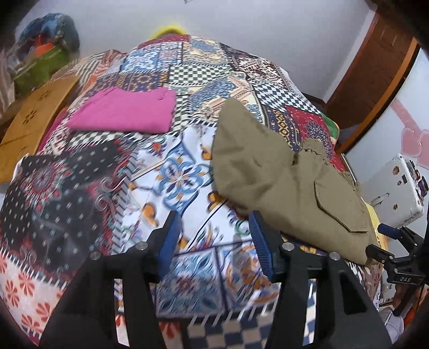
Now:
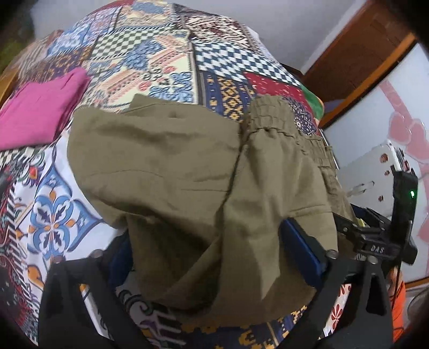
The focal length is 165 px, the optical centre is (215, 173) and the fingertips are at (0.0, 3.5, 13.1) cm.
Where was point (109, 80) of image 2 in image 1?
[212, 102]
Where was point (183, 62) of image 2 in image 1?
[251, 98]
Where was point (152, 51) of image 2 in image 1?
[231, 88]
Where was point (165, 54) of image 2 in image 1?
[239, 91]
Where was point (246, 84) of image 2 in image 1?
[287, 114]
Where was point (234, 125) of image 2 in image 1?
[285, 138]
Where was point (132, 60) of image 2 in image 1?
[221, 92]
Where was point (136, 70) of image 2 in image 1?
[225, 99]
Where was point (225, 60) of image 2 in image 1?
[272, 97]
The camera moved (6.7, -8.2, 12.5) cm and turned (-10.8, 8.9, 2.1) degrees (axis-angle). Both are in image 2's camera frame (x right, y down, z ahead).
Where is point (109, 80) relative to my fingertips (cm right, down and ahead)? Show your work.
Match in image 1: (212, 102)
Lens distortion: too large to triangulate
Estimated depth ≈ 14.3 cm
Right of the camera ≈ -12.5 cm
Down from the camera ≈ -10.9 cm
From the fingertips = (right, down, depth) - fingertips = (-12.5, -10.9, 14.3) - (0.0, 3.5, 13.1) = (-12.5, -14.4, 1.2) cm
Is that point where the fingertips would close? no
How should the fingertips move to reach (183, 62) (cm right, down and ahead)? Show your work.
Match in image 1: (251, 98)
Lens distortion: too large to triangulate
Estimated depth ≈ 18.5 cm
Right of the camera ≈ -4.4 cm
Down from the camera ≈ -15.0 cm
From the fingertips = (right, down, depth) - fingertips = (-4.4, -15.0, 18.5) - (0.0, 3.5, 13.1) = (-4.4, -18.5, 5.4) cm
Is that point where the fingertips would close? no
